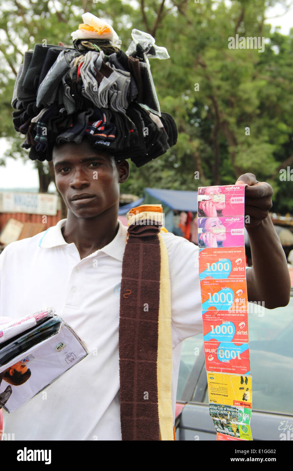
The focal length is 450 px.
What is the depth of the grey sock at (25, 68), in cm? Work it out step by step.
Endpoints: (25, 52), (25, 99)
Real size ≈ 18.4 cm
Size in pixels = 99 - 52 = 47 px
Distance from the camera = focal length * real size / size in pixels = 450 * 18.4 / 47 = 176.2 cm
